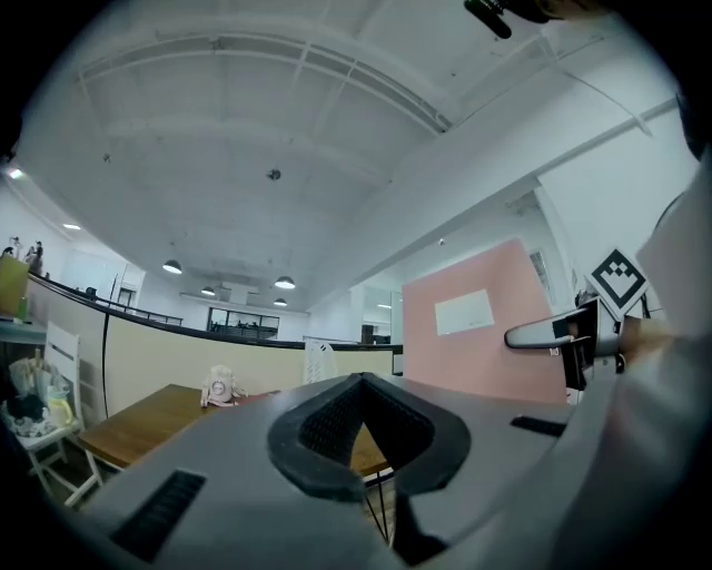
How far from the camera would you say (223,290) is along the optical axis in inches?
204.30

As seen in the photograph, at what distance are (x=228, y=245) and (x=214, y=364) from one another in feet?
15.432

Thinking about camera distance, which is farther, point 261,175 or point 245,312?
point 245,312

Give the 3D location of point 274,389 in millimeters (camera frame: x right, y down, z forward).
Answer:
(-415, 503, 703)

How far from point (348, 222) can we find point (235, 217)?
2.574 meters

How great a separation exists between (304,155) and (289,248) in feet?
8.667

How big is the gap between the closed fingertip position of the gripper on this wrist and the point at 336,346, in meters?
0.909

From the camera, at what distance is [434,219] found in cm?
158.3

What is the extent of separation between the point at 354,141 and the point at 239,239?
365.8 cm

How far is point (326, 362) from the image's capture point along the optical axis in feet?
2.092

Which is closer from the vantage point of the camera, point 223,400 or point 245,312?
point 223,400

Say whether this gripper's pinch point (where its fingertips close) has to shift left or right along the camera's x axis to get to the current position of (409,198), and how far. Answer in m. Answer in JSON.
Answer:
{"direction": "right", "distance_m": 0.656}

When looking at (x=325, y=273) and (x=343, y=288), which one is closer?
(x=343, y=288)

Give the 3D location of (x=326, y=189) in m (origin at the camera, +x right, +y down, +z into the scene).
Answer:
(-0.567, -1.740, 2.716)

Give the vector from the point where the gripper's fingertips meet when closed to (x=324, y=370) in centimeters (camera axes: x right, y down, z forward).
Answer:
(-14.6, 28.3, 52.1)

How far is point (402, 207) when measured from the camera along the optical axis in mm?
2083

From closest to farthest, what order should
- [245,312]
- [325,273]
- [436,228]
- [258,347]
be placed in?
[258,347], [436,228], [325,273], [245,312]

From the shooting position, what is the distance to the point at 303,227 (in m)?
3.638

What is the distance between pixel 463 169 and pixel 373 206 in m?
1.727

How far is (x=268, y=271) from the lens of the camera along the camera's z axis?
5311mm

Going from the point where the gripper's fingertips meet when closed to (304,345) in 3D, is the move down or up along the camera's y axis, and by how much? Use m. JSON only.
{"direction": "down", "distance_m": 0.265}

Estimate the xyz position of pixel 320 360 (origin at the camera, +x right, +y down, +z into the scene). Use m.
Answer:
(-0.155, 0.302, 0.653)

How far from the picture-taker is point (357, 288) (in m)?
3.956

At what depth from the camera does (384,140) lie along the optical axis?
185.3cm

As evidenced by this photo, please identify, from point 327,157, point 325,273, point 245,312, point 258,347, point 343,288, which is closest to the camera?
point 258,347

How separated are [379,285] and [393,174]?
102.21 inches

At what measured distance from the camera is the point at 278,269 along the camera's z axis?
17.358ft
